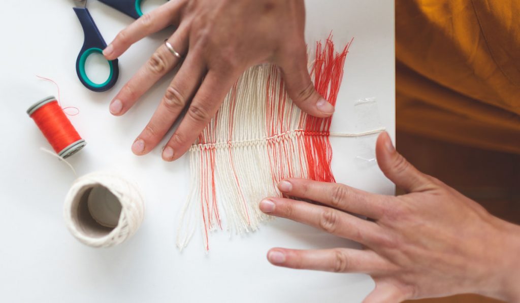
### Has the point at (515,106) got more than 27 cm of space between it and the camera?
Yep.

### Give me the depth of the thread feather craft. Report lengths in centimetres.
36.4 cm.

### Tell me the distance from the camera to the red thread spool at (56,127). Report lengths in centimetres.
33.5 cm.

